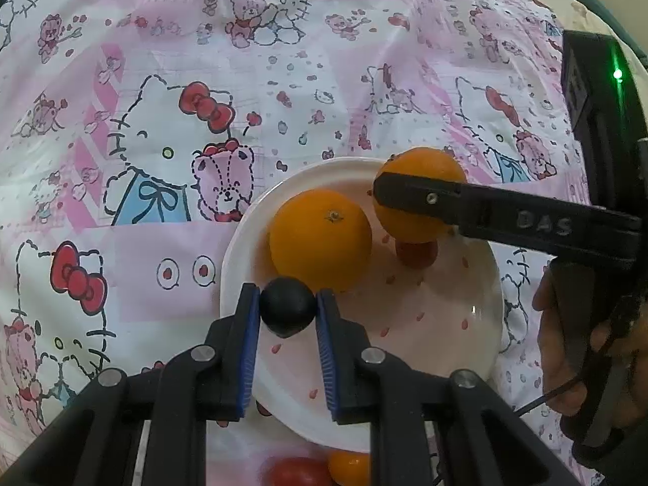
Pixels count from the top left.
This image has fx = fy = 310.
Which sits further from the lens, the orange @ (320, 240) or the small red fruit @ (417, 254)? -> That would be the small red fruit.
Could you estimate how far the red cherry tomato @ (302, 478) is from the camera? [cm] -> The camera is 13.3 centimetres from the red cherry tomato @ (302, 478).
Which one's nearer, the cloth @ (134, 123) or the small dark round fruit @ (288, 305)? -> The small dark round fruit is in front.
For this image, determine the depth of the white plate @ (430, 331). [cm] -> Its depth is about 19.4 centimetres.
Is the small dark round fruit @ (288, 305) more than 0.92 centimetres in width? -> Yes.
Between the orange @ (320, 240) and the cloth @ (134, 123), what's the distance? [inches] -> It comes to 6.5 inches.
